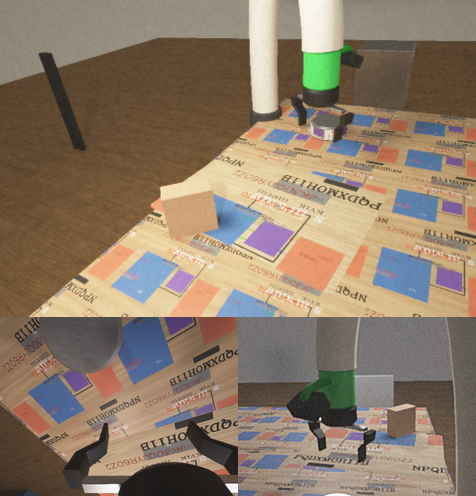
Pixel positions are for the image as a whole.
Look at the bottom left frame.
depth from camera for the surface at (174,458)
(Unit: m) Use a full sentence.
In this image, the depth of the surface at (174,458) is roughly 0.25 m.

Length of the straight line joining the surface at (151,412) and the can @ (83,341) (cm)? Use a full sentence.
As the crow flies, the surface at (151,412) to the can @ (83,341) is 14 cm.

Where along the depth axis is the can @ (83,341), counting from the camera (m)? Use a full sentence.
From the lens, the can @ (83,341) is about 0.12 m away.

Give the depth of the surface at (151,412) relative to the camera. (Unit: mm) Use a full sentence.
The distance between the lens and the surface at (151,412) is 200 mm.

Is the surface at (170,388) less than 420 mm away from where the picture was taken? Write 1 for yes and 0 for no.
1

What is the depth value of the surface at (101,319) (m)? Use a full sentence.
The surface at (101,319) appears at a camera distance of 0.11 m.

